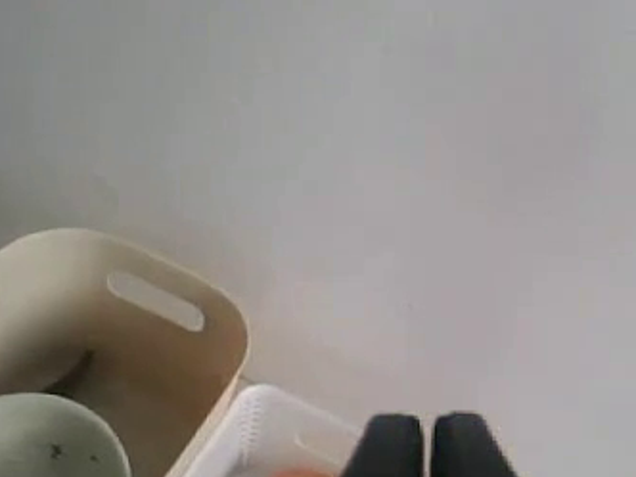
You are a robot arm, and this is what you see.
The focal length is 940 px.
What's the depth to the surface at (617, 363)? Answer: ~58.3 centimetres
Where along the depth axis is the surface at (466, 219), counting from the camera? Answer: ~57.0 centimetres
Please identify which of the surface at (364, 207) and the surface at (45, 309) is nearest the camera. Answer: The surface at (364, 207)
How far back from the lens is the surface at (75, 355)? Answer: ~74.6 centimetres
